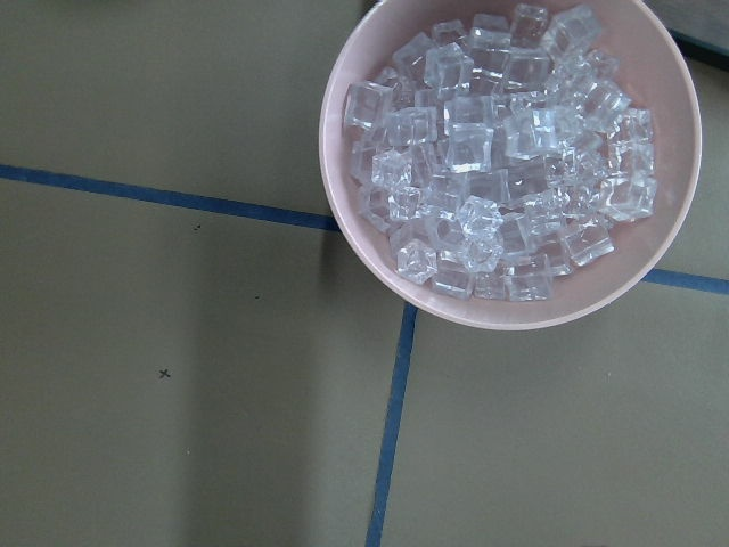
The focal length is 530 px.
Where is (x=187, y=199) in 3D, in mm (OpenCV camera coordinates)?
(-129, -52, 381)

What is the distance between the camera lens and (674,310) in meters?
0.38

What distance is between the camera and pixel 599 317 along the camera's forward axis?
38.0 centimetres

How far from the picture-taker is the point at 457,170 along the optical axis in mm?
316

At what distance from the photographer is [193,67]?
1.249ft

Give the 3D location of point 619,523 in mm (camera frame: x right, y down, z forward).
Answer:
(185, 183, 381)

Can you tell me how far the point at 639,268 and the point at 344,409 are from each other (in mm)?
216

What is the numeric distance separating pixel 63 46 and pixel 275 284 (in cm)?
23.2

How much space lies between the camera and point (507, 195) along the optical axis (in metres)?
0.32

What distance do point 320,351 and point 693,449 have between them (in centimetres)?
28.0

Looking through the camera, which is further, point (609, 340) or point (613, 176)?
point (609, 340)

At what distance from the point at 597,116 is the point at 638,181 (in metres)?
0.05

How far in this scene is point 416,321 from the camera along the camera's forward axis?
38.1 cm

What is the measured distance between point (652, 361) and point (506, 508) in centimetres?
15.0

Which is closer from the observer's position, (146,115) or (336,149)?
(336,149)

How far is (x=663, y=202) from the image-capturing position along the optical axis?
0.30 m

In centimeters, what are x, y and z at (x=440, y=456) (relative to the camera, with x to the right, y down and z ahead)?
(5.5, 13.4, 38.1)

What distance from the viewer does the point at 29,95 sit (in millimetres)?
381

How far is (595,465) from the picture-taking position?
1.249ft

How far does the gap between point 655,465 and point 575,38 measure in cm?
30.1
